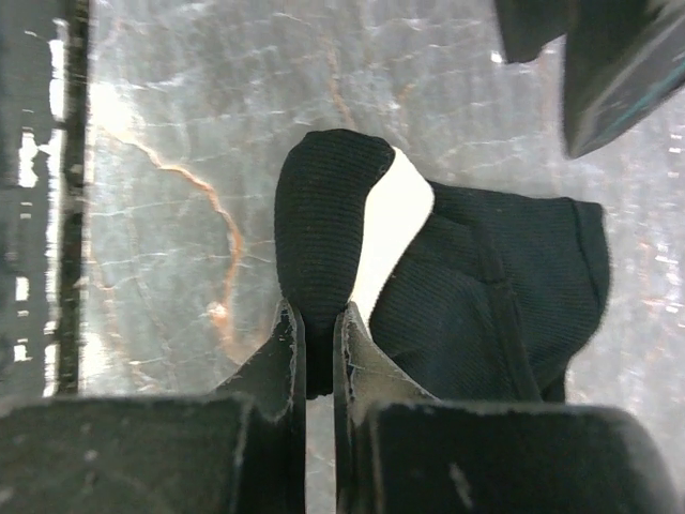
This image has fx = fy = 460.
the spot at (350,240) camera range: 13.9 centimetres
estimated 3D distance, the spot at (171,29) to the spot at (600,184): 21.1 centimetres
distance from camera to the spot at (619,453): 3.2 centimetres
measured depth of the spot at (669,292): 26.7 centimetres
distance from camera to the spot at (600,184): 23.9 centimetres
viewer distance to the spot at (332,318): 12.6 centimetres
